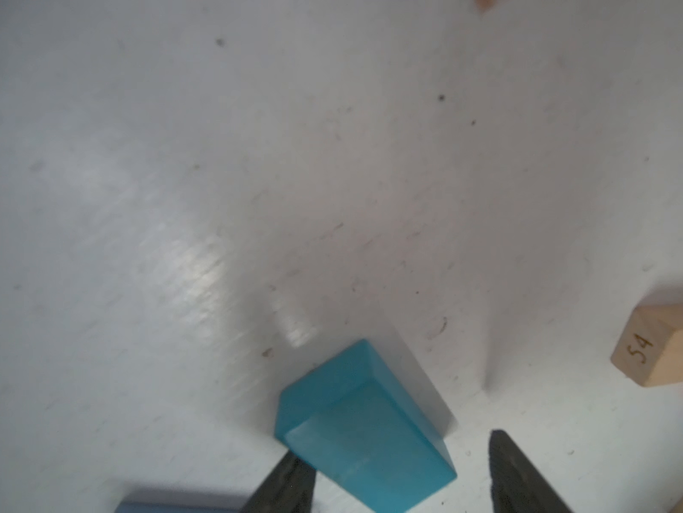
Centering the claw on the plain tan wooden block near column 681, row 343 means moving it 0.10m to the right and 0.02m up.
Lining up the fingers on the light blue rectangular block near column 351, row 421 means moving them 0.01m to the left and 0.02m up.
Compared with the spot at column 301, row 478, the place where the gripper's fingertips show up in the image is higher.
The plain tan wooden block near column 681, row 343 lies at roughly 0.10m from the camera.
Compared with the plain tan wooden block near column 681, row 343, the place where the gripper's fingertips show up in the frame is lower.
